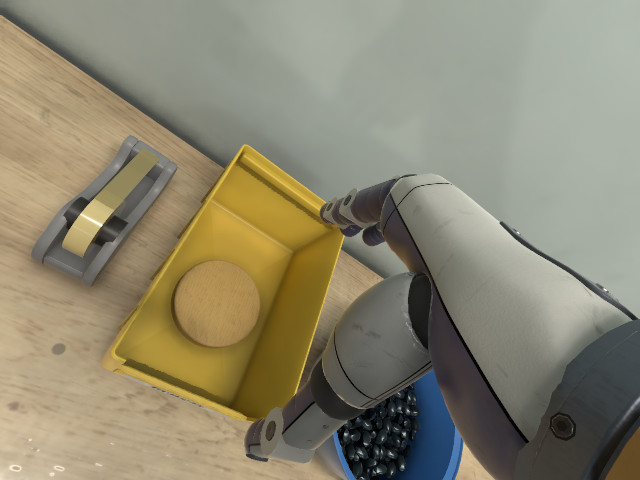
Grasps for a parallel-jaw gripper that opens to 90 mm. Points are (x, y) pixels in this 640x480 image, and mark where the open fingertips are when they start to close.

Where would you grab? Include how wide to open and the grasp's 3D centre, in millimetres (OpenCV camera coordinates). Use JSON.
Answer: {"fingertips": [[74, 180], [149, 223]], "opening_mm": 77, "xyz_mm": [-209, -37, 353]}

